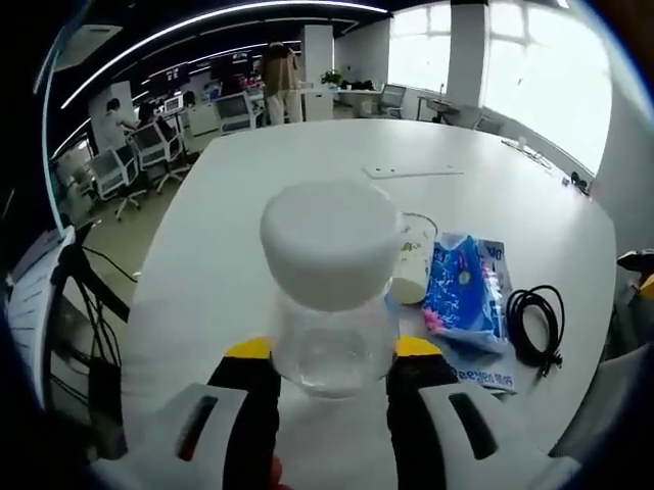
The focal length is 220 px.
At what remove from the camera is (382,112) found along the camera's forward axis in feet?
8.534

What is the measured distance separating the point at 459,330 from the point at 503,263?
0.519 ft

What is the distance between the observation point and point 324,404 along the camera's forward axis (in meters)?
0.144

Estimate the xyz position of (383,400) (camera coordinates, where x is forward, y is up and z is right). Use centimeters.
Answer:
(14.5, -13.5, 4.3)

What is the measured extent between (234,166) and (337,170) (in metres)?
0.268

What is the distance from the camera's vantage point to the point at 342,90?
2604mm

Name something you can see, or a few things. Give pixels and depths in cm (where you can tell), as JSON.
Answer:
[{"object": "white lid", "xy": [329, 241]}, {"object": "clear plastic jar", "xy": [332, 291]}, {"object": "coiled black cable", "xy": [535, 322]}, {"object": "white table", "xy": [307, 163], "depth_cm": 47.7}, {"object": "pale cup", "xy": [413, 261], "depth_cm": 18.8}, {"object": "flat printed sheet", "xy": [484, 370], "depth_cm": 14.0}]

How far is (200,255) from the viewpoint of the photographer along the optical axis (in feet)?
0.874

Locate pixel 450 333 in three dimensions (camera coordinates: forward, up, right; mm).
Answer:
(154, -77, 100)

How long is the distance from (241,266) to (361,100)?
11.849 ft

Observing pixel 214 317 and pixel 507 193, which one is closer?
pixel 214 317

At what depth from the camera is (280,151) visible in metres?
0.549

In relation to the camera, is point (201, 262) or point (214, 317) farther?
point (201, 262)

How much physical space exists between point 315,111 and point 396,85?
4.145ft

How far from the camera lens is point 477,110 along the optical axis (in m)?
1.084

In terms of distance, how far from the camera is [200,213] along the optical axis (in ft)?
1.117

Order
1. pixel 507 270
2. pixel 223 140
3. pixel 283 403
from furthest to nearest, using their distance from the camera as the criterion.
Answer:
pixel 223 140 → pixel 507 270 → pixel 283 403

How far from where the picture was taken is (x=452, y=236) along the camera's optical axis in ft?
0.836
